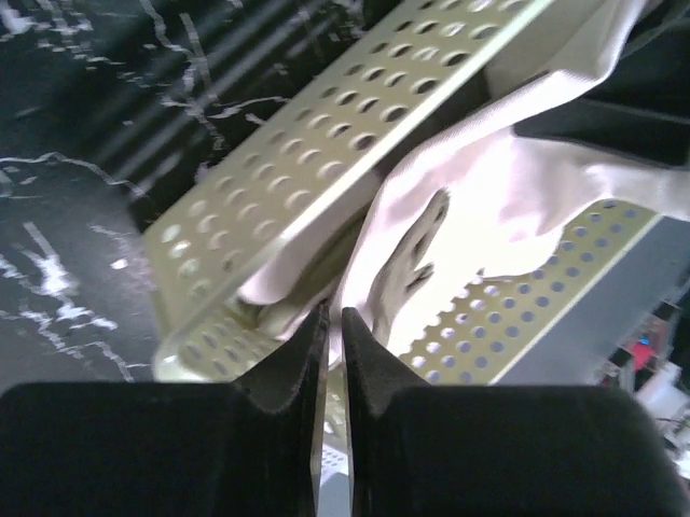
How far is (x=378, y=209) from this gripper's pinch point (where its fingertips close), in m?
0.056

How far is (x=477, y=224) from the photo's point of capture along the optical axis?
23.9cm

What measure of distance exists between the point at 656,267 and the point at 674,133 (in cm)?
54.0

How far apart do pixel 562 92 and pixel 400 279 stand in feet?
0.357

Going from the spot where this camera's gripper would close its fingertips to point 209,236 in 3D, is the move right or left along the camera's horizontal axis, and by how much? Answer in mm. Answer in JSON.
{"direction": "left", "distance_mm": 46}

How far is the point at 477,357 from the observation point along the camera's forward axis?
28.4cm

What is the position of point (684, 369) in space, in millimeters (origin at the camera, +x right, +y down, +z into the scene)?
(727, 226, 875)

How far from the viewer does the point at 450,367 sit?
285 millimetres

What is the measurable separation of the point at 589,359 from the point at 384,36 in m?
0.646

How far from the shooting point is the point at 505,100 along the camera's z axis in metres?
0.171

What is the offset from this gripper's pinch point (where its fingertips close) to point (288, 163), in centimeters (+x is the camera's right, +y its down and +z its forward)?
(-1.7, -5.5, 0.6)

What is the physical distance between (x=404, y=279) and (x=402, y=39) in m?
0.112

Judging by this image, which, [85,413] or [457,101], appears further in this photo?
[457,101]

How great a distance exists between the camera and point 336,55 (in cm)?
19.8

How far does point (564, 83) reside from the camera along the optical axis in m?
0.169

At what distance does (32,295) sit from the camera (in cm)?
17.9

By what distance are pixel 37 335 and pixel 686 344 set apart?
1.109 m

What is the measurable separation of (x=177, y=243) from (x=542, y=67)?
0.578ft

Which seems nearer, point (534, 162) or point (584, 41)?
point (584, 41)

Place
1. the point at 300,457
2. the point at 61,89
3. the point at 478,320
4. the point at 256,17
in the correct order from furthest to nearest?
the point at 478,320
the point at 256,17
the point at 61,89
the point at 300,457

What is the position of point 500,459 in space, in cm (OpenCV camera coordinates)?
(1.2, 1.4, 3.0)

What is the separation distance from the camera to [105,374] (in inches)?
8.52

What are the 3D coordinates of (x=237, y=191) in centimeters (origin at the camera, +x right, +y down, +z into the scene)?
(-3.8, -2.7, 16.2)

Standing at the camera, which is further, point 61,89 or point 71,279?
point 71,279

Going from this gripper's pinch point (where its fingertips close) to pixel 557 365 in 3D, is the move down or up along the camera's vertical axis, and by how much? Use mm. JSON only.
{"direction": "down", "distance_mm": 126}

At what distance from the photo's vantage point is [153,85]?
16.5 centimetres

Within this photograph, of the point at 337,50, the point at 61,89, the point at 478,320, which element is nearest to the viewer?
the point at 61,89
